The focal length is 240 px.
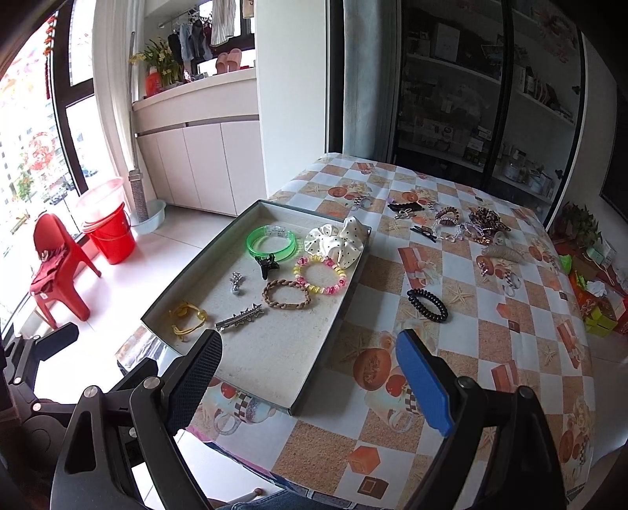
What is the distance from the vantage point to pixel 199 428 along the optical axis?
0.19 meters

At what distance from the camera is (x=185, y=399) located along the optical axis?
0.07m

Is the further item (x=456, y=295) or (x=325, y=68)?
(x=325, y=68)

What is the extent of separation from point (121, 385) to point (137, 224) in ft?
5.46

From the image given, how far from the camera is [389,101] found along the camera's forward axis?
0.65m

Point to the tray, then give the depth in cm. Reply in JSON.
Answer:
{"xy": [288, 366], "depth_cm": 24.6}

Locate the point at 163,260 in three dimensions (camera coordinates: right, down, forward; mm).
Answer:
(-829, -42, 1214)

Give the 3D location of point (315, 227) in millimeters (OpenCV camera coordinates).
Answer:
(13, -69, 410)

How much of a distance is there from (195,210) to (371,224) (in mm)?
1461

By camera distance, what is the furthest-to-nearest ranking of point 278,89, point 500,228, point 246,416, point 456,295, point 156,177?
point 156,177 > point 278,89 > point 500,228 > point 456,295 > point 246,416

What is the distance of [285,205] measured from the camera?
412 millimetres

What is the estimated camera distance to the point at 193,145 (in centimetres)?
108.7

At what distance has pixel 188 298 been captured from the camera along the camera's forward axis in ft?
1.00

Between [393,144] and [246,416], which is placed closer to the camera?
[246,416]

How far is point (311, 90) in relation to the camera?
62.2 centimetres

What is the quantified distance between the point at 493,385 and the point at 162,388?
13.08 inches

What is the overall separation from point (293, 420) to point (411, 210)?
0.45 metres

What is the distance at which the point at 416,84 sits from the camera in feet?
2.40
